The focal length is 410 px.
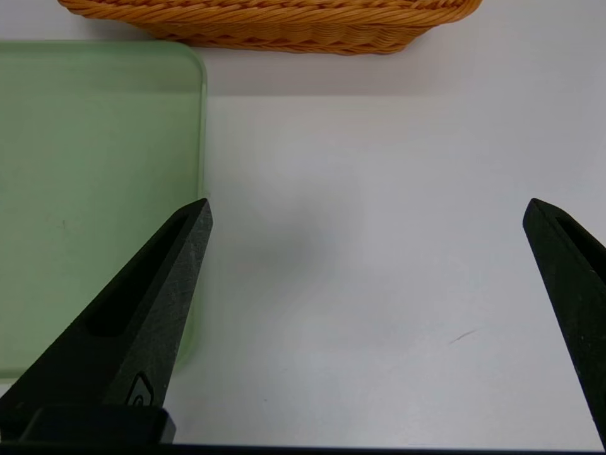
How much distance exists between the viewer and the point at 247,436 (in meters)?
0.295

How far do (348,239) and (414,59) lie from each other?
0.180 metres

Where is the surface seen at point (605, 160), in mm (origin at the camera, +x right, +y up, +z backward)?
(267, 59, -342)

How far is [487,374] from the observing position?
0.302m

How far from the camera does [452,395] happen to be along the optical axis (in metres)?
0.298

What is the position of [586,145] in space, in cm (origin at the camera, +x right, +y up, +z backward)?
(25.3, 7.3, -34.6)

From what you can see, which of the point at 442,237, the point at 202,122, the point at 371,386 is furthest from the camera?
the point at 202,122

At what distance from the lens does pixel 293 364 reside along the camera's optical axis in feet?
1.004

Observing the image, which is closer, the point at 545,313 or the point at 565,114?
the point at 545,313

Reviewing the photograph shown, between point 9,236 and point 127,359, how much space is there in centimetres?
32.6

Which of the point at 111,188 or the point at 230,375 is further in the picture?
the point at 111,188

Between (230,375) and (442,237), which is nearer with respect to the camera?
(230,375)

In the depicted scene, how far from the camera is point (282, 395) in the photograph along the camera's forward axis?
301 mm

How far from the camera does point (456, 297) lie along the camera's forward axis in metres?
0.316

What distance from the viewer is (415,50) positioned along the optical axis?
1.214 ft

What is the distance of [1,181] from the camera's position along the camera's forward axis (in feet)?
1.122

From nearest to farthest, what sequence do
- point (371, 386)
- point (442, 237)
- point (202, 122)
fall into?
point (371, 386) → point (442, 237) → point (202, 122)

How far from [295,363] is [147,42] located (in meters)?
0.298

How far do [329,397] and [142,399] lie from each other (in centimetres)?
24.6

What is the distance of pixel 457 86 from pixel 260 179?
0.196m

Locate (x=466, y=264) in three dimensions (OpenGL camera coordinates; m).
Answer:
(0.132, -0.030, -0.322)

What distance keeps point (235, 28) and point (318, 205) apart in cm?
15.2

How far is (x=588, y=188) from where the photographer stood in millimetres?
336
